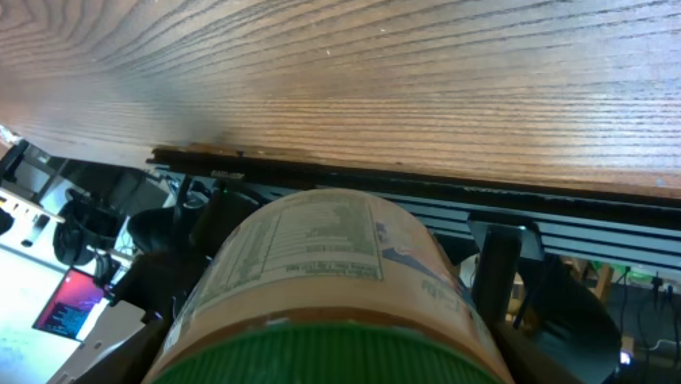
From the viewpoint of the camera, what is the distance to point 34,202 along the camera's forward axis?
3500mm

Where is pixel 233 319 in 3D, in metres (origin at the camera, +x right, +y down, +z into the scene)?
(-0.017, 0.020, 0.071)

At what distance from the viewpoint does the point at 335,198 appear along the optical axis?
107mm

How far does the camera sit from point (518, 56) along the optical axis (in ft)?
0.619

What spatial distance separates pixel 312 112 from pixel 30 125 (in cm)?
56.9

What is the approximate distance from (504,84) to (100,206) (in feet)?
13.276

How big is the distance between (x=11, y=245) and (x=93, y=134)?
3.684 m

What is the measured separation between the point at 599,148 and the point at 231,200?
0.985 ft

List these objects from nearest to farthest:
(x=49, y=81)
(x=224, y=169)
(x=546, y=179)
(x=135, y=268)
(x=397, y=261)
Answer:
(x=397, y=261), (x=546, y=179), (x=135, y=268), (x=224, y=169), (x=49, y=81)

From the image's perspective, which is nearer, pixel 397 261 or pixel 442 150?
pixel 397 261

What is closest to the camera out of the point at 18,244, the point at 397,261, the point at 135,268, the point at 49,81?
the point at 397,261

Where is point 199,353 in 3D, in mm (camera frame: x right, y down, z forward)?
(-22, 25, 67)

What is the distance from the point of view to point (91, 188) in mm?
3754

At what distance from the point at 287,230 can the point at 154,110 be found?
0.364 m

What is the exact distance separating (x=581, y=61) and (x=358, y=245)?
0.485 feet

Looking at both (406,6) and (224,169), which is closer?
(406,6)

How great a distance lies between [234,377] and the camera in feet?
0.201

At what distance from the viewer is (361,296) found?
0.072m

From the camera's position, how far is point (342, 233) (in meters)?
0.090

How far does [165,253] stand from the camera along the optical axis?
367 millimetres

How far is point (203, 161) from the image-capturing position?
44.5 centimetres

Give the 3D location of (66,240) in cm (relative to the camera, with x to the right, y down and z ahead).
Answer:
(-218.4, 38.3, 349.8)

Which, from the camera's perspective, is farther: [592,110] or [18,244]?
[18,244]
